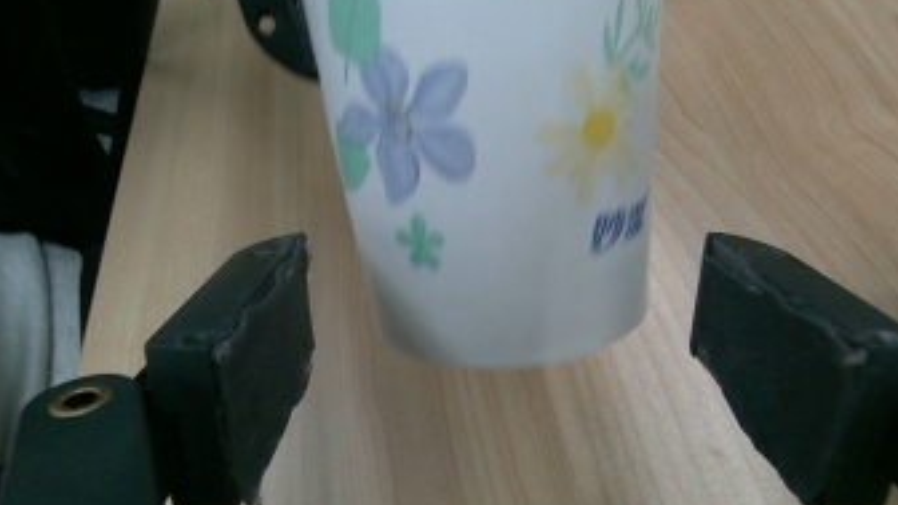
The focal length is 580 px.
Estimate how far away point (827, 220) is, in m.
0.19
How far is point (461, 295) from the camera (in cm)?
8.9
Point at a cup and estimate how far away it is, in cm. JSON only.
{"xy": [482, 20], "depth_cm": 7.4}
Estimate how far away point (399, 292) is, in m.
0.09
